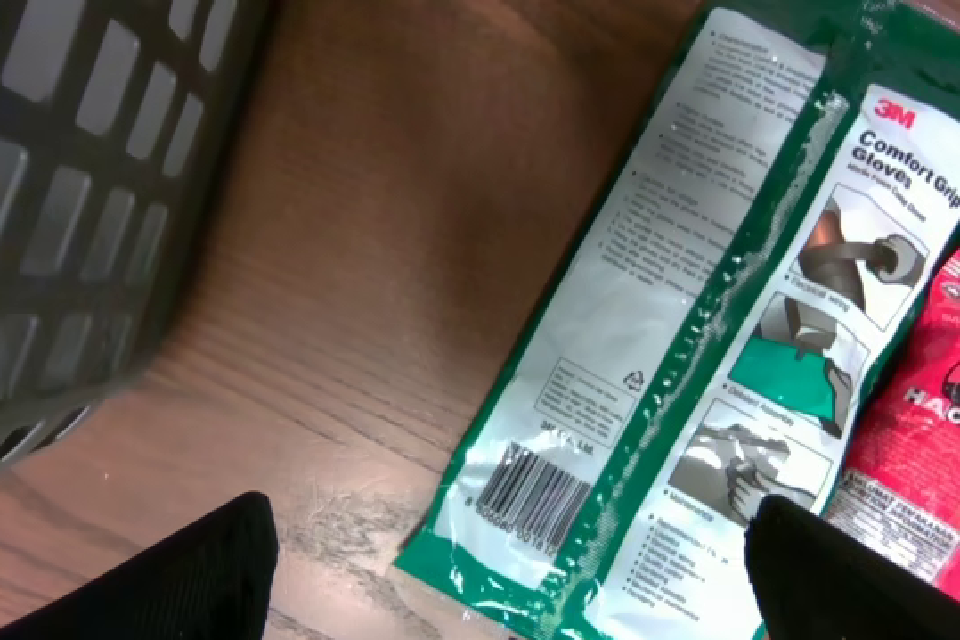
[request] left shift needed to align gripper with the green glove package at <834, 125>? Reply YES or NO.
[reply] NO
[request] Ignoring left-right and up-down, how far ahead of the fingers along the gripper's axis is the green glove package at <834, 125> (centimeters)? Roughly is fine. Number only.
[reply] 16
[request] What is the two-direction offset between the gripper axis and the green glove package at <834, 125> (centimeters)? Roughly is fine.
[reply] right 13, then up 4
